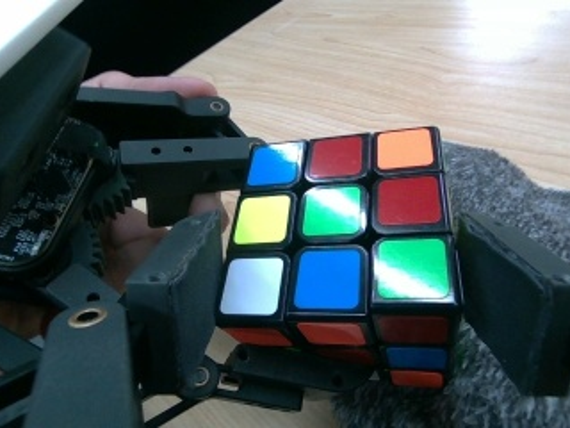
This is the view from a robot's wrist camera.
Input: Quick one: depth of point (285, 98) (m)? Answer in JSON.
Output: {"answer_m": 0.354}
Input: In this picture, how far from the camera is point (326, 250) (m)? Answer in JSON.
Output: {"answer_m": 0.086}
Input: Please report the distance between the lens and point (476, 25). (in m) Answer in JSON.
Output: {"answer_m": 0.337}
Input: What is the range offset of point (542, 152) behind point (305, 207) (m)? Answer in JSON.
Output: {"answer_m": 0.120}
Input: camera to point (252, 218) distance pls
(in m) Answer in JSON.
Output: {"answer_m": 0.097}
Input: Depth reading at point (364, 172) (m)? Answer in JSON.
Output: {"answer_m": 0.096}
